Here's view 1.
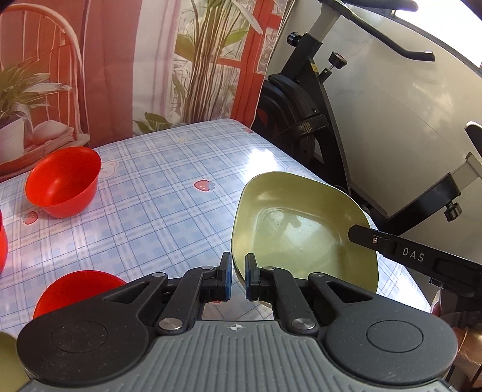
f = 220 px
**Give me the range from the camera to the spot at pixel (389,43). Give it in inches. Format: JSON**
{"answer_in": 19.4}

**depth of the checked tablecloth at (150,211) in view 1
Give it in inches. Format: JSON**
{"answer_in": 11.1}

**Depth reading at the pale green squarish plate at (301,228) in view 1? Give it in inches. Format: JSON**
{"answer_in": 8.5}

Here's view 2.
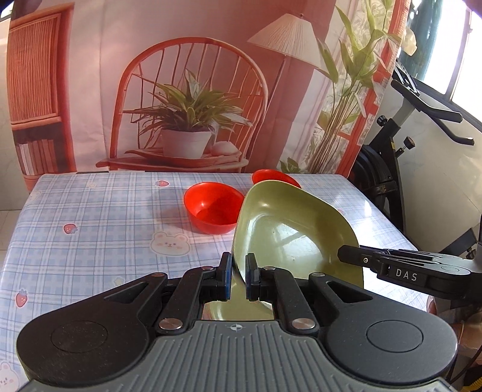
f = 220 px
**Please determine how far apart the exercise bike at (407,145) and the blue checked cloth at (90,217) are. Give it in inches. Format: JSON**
{"answer_in": 42.8}

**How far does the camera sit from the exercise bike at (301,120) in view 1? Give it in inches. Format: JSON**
{"answer_in": 26.4}

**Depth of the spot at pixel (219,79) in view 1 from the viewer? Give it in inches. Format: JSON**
{"answer_in": 20.7}

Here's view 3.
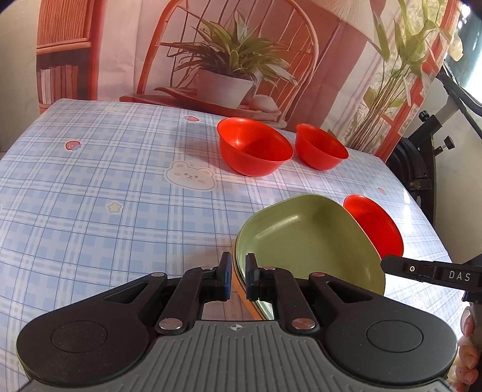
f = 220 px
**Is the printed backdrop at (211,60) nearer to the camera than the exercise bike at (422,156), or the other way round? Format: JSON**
{"answer": "printed backdrop"}

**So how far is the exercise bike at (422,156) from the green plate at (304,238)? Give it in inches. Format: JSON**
{"answer_in": 35.1}

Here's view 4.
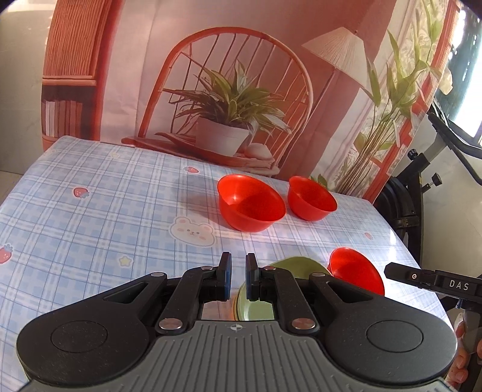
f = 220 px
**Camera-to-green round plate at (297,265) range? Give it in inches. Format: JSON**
{"answer_in": 10.5}

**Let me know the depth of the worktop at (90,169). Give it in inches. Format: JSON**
{"answer_in": 13.5}

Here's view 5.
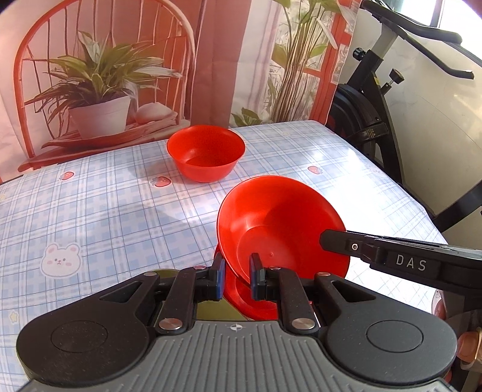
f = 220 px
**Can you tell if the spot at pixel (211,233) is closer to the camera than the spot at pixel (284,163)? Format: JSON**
{"answer": true}

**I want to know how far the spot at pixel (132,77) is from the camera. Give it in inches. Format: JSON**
{"answer_in": 15.1}

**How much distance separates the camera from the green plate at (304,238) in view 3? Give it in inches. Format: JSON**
{"answer_in": 8.5}

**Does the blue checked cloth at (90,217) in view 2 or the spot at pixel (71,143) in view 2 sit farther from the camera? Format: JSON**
{"answer": "spot at pixel (71,143) in view 2"}

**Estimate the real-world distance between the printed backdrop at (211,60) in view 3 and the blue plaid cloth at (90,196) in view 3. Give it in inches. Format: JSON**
{"answer_in": 16.3}

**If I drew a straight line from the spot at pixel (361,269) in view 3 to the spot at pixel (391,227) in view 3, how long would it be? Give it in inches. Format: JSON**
{"answer_in": 5.9}

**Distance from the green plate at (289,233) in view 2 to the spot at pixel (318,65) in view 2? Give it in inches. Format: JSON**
{"answer_in": 22.7}

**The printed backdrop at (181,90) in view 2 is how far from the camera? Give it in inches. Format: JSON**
{"answer_in": 19.4}

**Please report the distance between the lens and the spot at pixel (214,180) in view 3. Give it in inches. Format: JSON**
{"answer_in": 11.9}

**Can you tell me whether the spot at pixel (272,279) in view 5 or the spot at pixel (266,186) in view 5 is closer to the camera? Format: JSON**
{"answer": "spot at pixel (272,279) in view 5"}

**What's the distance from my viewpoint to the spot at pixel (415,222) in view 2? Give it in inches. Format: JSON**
{"answer_in": 36.2}

